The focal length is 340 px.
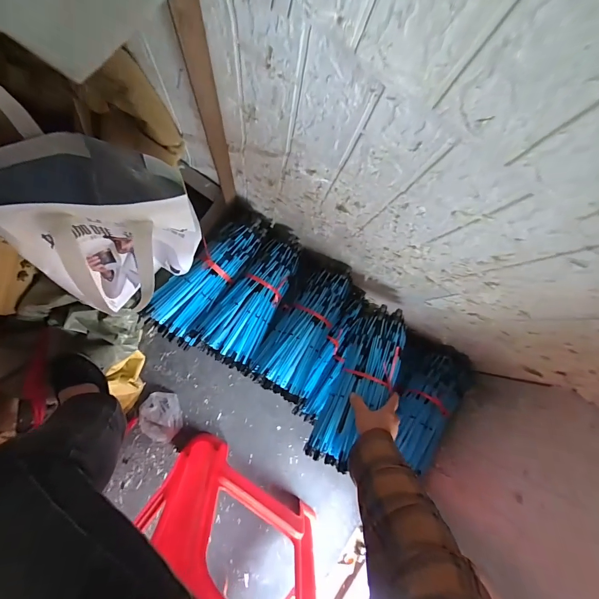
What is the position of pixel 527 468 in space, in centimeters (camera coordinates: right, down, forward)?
(41.6, 30.8, 61.4)

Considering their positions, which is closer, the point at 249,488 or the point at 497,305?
the point at 497,305

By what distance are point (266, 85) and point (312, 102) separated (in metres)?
0.064

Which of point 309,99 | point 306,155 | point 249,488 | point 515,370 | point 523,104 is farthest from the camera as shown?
point 249,488

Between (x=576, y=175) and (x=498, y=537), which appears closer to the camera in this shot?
(x=576, y=175)

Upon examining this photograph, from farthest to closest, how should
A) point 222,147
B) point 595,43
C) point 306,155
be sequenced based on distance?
1. point 222,147
2. point 306,155
3. point 595,43

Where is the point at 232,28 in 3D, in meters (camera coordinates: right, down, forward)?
(-0.067, -0.272, 0.337)

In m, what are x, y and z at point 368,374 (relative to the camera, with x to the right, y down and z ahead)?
(0.128, 0.140, 0.625)

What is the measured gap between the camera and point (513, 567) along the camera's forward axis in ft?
1.768

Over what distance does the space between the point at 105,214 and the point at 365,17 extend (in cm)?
36.1

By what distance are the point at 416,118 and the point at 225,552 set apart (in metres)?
0.995

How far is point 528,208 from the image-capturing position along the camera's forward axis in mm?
309

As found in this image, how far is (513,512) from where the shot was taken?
560 mm

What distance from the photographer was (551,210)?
0.299 metres

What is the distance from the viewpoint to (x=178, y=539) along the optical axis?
529mm

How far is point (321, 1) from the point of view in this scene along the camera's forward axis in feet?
0.838

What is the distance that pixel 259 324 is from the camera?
0.727 meters

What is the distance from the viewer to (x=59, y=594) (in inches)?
11.51

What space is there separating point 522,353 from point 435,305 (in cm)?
16.3

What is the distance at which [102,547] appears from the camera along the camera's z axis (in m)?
0.323

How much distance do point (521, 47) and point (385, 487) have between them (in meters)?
0.443

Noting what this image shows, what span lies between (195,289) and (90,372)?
28.1 centimetres

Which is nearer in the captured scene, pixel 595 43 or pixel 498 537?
pixel 595 43
